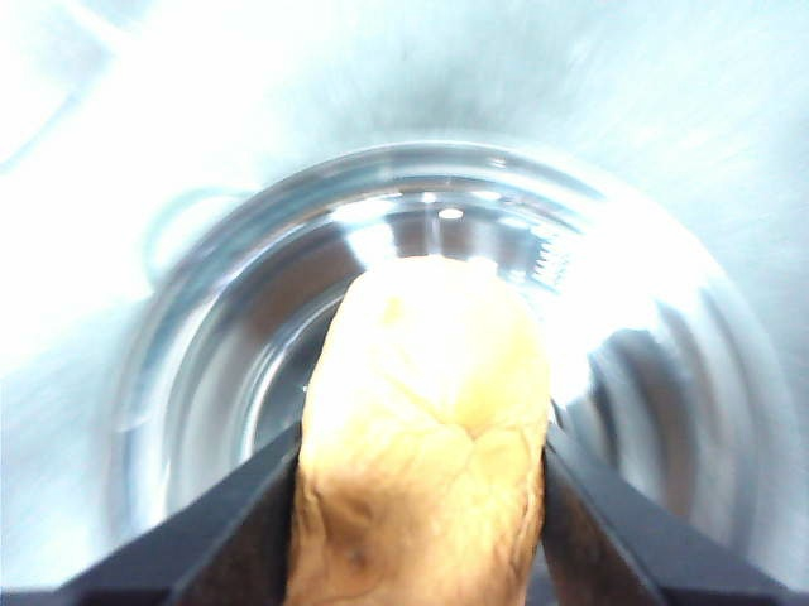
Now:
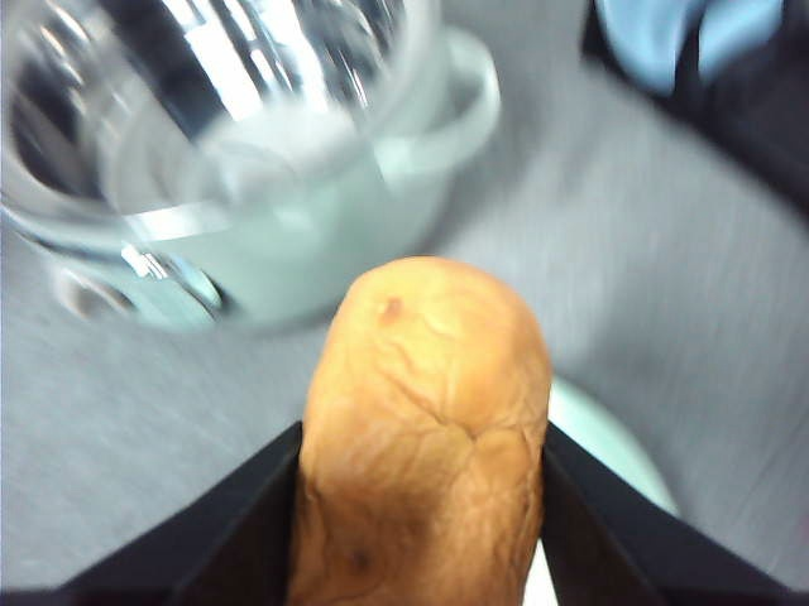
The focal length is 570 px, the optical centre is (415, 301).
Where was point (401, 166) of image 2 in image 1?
out of view
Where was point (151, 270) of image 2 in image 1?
out of view
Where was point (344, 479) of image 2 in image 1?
moved
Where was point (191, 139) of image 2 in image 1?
hidden
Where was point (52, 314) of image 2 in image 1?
hidden
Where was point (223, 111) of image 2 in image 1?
hidden
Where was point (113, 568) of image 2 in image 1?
on the gripper
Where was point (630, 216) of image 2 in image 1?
out of view
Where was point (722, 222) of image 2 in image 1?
out of view
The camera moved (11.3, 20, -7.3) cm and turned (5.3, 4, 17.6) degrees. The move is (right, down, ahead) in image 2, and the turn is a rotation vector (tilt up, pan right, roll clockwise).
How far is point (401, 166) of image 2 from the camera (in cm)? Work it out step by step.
Same point in image 1: out of view, so can't triangulate
Depth: about 25.0 cm
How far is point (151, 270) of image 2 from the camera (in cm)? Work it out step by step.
Same point in image 1: out of view, so can't triangulate
Depth: about 24.8 cm
